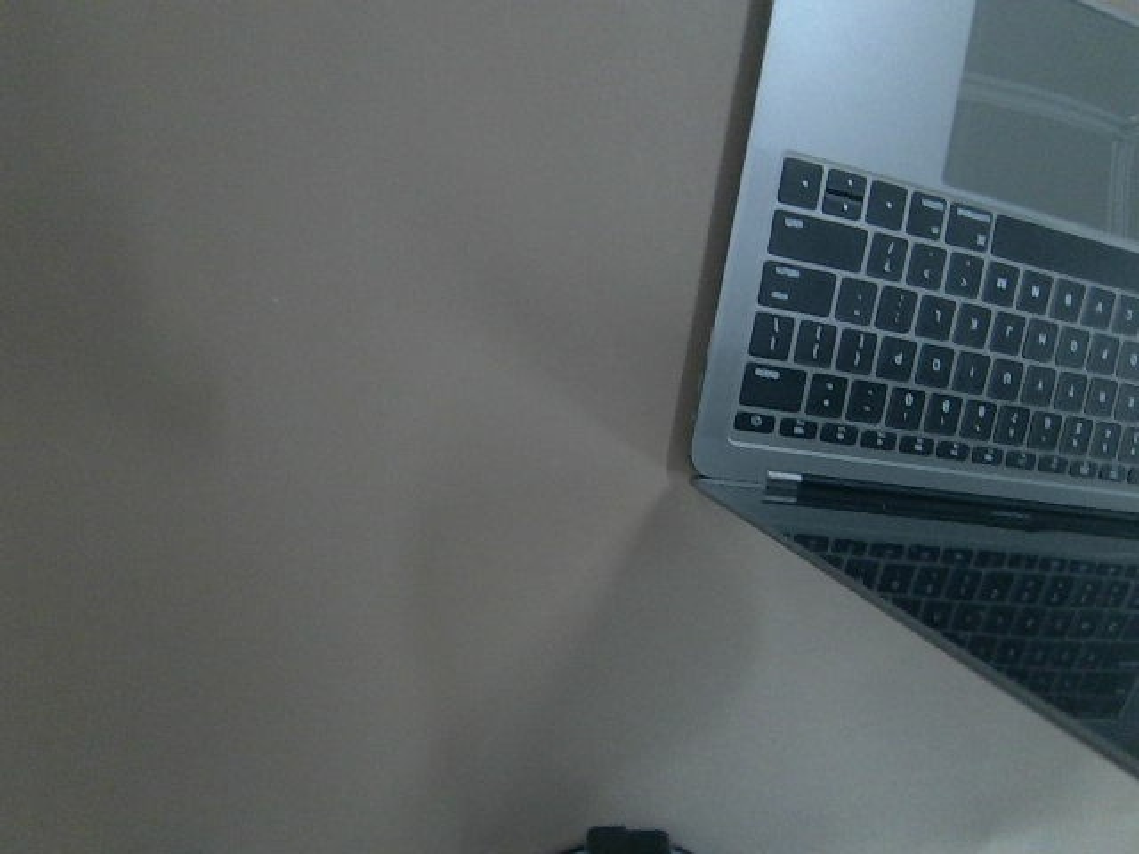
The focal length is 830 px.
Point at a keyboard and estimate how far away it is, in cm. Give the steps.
Position in the image: (935, 328)
Endpoints: (934, 460), (966, 204)
Span in the image = sqrt((966 - 934)**2 + (460 - 204)**2) = 258 px
Real span ~ 10.2 cm
Depth = focal length * real span / span in the image = 830 * 10.2 / 258 = 32.8 cm
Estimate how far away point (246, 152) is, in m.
0.24
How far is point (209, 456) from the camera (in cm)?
25.2
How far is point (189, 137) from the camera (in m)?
0.24
